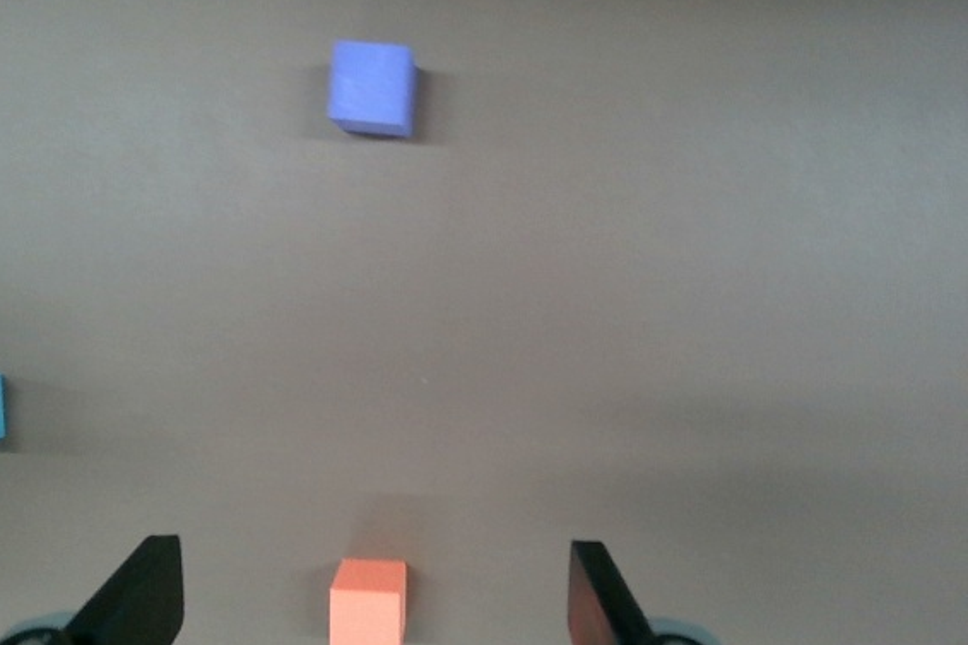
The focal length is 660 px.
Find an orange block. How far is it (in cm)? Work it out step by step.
Position in the image: (370, 587)
Endpoints: (330, 608), (403, 611)
Span in the image = √((403 - 330)² + (611 - 608)²) = 73 px
Physical span ≈ 6.4 cm
Depth = focal length · physical span / span in the image = 660 · 6.4 / 73 = 57.9 cm
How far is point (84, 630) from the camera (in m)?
0.113
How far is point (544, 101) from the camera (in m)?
0.575
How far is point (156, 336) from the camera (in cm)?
61.5
